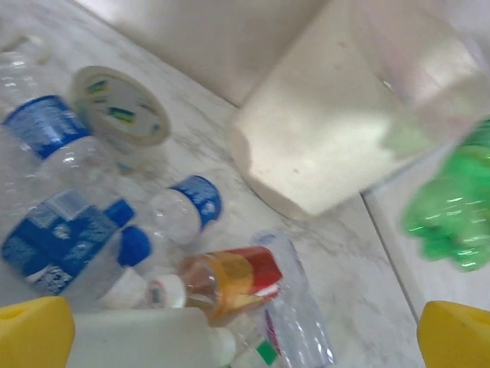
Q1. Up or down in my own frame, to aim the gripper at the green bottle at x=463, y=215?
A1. down

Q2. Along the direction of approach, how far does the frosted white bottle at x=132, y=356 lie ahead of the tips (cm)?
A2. 6.3 cm

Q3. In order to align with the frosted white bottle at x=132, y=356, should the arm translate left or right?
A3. left

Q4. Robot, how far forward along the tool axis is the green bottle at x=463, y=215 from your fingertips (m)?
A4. 0.125 m

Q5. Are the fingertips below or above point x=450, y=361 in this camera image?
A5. above

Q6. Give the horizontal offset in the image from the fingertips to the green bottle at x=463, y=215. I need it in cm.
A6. 14.1 cm right

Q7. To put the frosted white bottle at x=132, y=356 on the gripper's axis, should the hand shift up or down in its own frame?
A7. down

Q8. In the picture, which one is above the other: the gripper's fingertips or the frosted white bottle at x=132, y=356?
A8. the gripper's fingertips

